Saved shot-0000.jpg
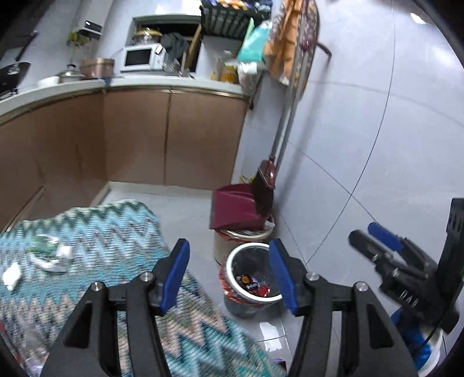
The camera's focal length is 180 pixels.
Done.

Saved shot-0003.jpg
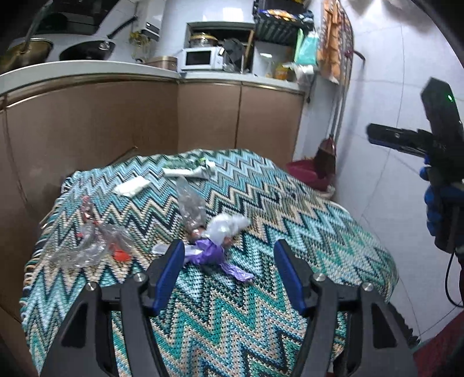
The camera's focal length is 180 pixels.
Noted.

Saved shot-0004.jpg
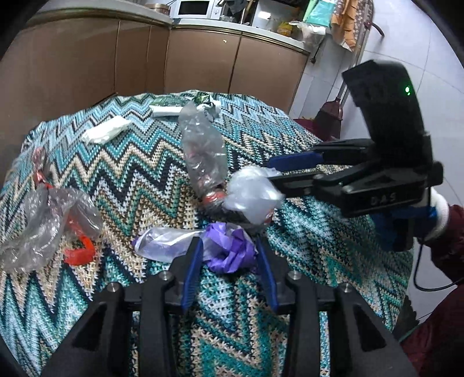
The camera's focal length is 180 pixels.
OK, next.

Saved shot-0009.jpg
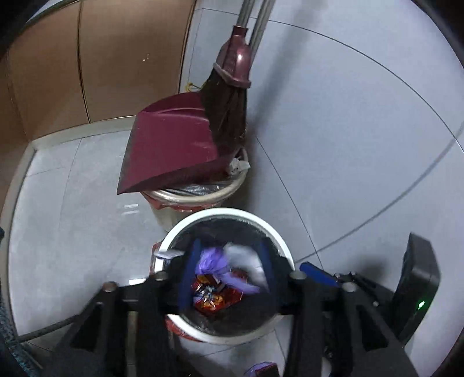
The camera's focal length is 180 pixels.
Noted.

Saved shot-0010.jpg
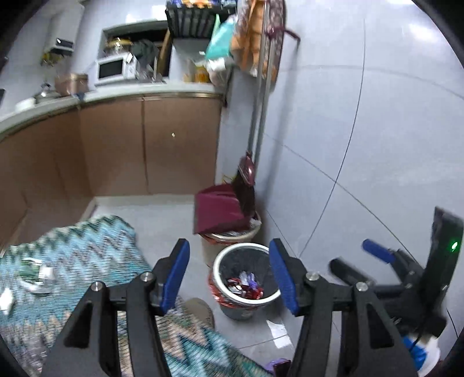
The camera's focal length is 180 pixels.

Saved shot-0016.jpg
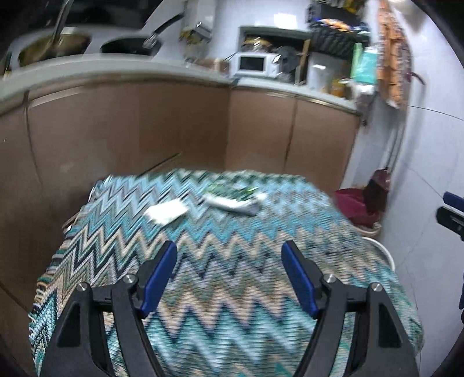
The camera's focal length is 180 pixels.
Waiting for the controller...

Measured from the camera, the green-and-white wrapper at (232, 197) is 0.360 m away.
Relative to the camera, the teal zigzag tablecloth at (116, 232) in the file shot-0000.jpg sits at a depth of 0.324 m.
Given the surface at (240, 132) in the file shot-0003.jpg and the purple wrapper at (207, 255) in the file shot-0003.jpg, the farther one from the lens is the surface at (240, 132) in the file shot-0003.jpg.
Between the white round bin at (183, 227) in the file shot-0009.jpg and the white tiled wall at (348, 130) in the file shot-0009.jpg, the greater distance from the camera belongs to the white round bin.
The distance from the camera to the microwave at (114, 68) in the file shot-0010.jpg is 0.971 m.
